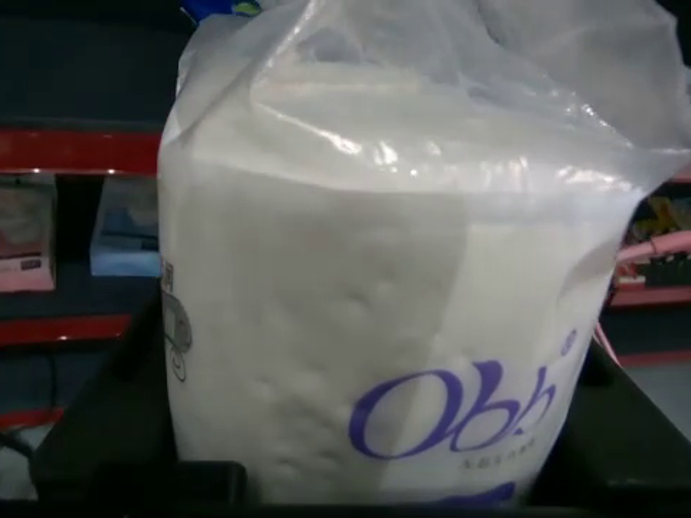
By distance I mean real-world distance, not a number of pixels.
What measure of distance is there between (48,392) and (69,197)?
0.465m

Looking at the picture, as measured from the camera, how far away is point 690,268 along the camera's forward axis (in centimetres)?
110.7

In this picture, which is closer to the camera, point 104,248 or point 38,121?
point 38,121

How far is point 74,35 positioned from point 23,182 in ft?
1.367

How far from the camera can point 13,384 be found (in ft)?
3.100

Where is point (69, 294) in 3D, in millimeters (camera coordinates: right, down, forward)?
(-432, 56, 705)

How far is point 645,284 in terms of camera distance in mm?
1060

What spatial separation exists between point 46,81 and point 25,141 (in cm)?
6.4

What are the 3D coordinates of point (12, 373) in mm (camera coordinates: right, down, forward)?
(-714, 246, 951)

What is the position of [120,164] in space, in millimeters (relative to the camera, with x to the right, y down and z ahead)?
(-201, -84, 406)

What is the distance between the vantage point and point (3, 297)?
26.64 inches

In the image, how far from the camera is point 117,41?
1.460 ft

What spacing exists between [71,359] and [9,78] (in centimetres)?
77.7

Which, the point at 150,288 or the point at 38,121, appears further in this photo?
the point at 150,288

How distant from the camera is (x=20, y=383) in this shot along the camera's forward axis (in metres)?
0.949

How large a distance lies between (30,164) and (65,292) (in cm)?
38.8

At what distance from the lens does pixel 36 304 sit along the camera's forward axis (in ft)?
2.246

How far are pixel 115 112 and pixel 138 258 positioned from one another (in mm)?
374

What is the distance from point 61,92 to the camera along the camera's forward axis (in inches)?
15.54

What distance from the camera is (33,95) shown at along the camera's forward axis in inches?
15.19
